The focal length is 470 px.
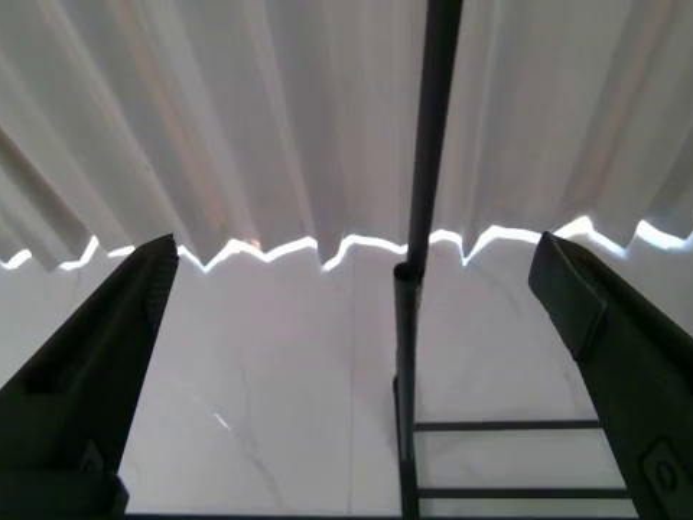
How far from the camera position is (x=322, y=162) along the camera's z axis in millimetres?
1165

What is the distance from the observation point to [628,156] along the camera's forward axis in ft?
3.85

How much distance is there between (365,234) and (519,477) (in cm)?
72.4

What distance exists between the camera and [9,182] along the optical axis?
1.18m

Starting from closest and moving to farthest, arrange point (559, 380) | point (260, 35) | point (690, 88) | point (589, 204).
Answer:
point (260, 35) → point (690, 88) → point (559, 380) → point (589, 204)

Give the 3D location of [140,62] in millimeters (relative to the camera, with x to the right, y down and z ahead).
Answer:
(-416, -399, 922)

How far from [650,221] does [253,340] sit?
3.676ft

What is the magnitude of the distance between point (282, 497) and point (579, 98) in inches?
42.72

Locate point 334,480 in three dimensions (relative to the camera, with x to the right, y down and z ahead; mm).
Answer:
(-29, 497, 1057)

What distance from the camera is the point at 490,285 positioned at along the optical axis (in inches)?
51.48

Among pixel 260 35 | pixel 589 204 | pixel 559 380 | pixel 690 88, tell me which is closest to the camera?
pixel 260 35

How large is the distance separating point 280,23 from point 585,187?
34.12 inches

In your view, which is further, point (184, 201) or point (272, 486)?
point (184, 201)

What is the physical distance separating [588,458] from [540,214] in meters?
0.62

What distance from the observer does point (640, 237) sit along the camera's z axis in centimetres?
134.5

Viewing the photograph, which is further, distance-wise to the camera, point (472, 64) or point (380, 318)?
point (380, 318)

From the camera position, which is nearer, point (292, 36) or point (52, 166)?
point (292, 36)

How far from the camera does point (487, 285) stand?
1.31 metres

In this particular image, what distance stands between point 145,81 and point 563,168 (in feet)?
3.25

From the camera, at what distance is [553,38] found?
91.9cm

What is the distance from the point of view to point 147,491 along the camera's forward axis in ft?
3.51

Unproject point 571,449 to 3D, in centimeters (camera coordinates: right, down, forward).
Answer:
(49.4, 42.0, 106.3)

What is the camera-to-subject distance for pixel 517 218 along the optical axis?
1.34 meters
